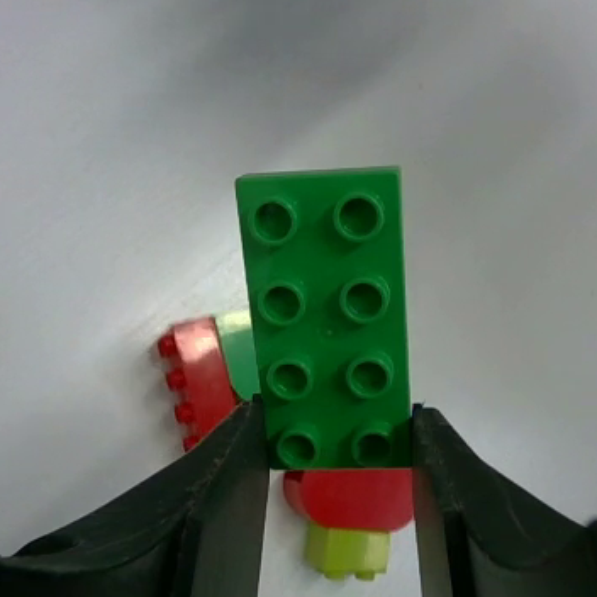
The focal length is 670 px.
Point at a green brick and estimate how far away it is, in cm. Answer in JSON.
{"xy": [321, 231], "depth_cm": 12.7}
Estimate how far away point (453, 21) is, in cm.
40.7
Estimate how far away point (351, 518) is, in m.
0.31
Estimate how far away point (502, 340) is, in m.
0.39
